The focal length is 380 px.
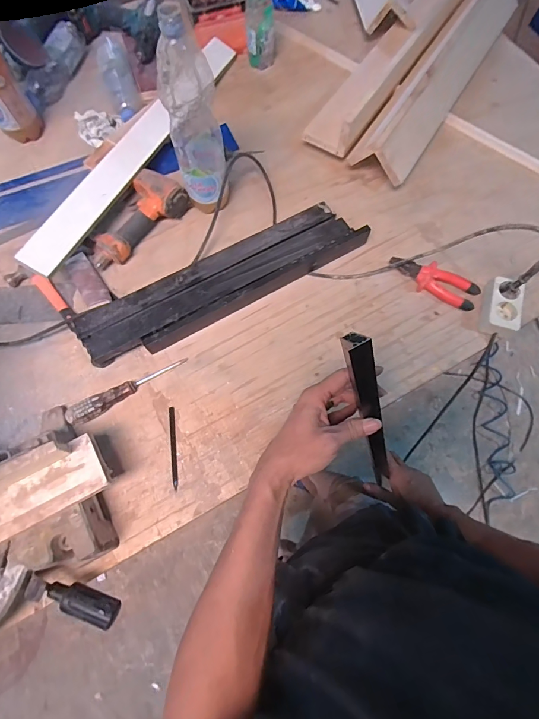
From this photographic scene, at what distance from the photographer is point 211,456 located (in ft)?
2.068

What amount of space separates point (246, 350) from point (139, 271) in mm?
271

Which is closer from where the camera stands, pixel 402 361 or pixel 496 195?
pixel 402 361

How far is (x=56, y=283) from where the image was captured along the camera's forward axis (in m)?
0.724

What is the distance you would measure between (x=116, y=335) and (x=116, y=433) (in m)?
0.167

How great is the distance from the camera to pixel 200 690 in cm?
29.9

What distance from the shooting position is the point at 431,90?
2.564 feet

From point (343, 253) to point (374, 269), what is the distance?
79mm

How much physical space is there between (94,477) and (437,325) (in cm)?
63.0

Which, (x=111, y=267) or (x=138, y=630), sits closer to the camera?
(x=111, y=267)

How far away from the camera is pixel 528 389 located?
1.458 metres

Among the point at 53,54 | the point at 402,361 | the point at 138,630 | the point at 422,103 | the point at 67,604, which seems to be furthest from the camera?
the point at 138,630

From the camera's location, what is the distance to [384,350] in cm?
70.2

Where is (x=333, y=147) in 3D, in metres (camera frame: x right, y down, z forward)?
(0.130, -0.430, 0.779)

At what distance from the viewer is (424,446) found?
1.402m

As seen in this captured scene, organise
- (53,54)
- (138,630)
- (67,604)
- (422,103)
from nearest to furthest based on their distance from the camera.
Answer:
(67,604)
(422,103)
(53,54)
(138,630)

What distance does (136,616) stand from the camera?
1.222 meters

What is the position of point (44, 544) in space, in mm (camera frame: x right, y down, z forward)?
(-311, 256, 516)

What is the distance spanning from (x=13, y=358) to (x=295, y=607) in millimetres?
610

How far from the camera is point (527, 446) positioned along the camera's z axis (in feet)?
4.552

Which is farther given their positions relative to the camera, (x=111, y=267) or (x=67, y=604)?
(x=111, y=267)

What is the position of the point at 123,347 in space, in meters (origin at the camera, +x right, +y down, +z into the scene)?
(-0.247, -0.020, 0.643)

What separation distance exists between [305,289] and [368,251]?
15.3 centimetres
